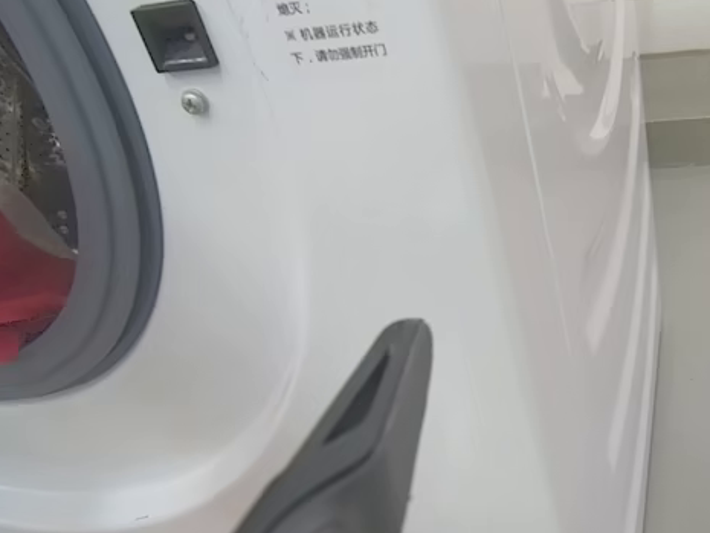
The picture puts the surface at (193,240) at a depth of 332 millimetres.
Judging by eye, the surface at (689,469) is 626 millimetres from the camera.
The actual distance between the surface at (565,148) and the surface at (284,381) is close to 167 millimetres.
When the surface at (110,60) and the surface at (565,148) are compared by distance to the camera, the closer is the surface at (110,60).
The picture puts the surface at (49,304) at a depth of 400 millimetres.
The surface at (284,381) is at a depth of 338 millimetres.
The estimated distance from the surface at (110,60) to the surface at (193,240) is 74 millimetres.
The surface at (321,182) has a depth from the camera of 263 millimetres.
